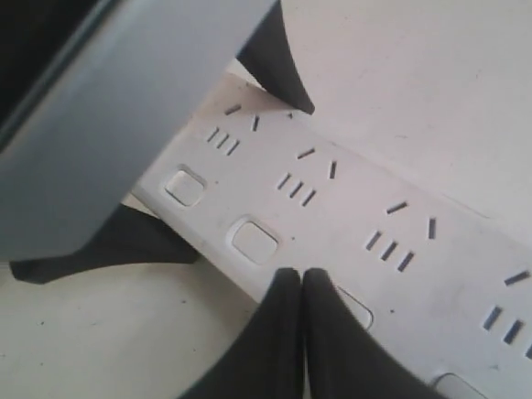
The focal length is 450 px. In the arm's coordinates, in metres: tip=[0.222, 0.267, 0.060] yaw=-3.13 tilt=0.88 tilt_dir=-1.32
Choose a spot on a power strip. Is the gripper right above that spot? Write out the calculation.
Power strip: pixel (354, 226)
Going straight down, the gripper lands at: (326, 350)
Error right in the picture ≈ 0.017 m
Error up in the picture ≈ 0.034 m
Picture right, in the arm's axes = (cos(yaw), sin(yaw)) = (cos(-3.13), sin(-3.13)) = (-1.000, -0.012)
Picture up, in the arm's axes = (-sin(yaw), cos(yaw)) = (0.012, -1.000)
Move = error right · picture right + error up · picture up = 0.017 · (-1.000, -0.012) + 0.034 · (0.012, -1.000) = (-0.017, -0.034) m
New position = tip + move = (0.222, 0.267) + (-0.017, -0.034) = (0.205, 0.233) m
Distance to move = √((-0.017)² + (-0.034)²) = 0.038 m
Lined up (within 0.02 m)? 0.038 ≥ 0.02, so no
